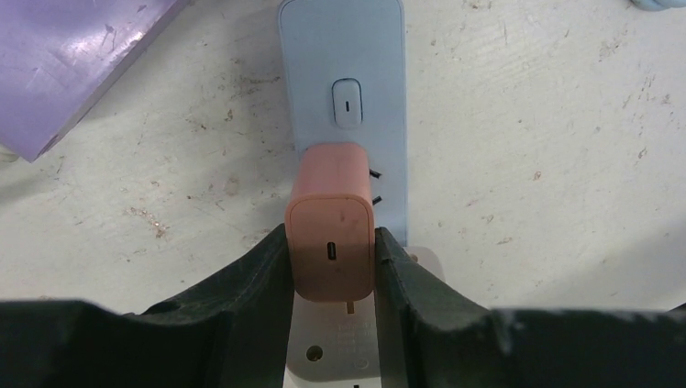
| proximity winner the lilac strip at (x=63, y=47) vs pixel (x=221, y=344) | pixel (x=221, y=344) |
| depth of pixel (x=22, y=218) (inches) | 6.5 |
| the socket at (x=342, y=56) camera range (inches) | 5.4 |
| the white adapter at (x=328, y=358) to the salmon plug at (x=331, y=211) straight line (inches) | 2.1 |
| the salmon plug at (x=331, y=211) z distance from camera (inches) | 4.8 |
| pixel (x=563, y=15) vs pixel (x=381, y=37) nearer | pixel (x=381, y=37) |
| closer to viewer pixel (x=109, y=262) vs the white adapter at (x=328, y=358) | white adapter at (x=328, y=358) |
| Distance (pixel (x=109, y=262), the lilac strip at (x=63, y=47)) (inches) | 4.5 |
